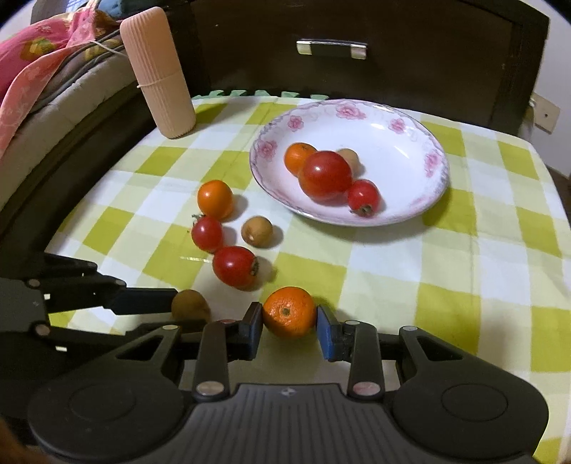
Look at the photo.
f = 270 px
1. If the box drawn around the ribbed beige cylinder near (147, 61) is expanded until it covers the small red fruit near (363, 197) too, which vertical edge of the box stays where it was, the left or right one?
Left
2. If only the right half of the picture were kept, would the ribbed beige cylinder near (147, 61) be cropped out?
Yes
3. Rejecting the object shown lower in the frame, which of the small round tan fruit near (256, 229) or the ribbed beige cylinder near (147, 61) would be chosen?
The ribbed beige cylinder
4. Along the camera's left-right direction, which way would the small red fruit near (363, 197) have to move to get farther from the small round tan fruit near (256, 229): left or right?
Right
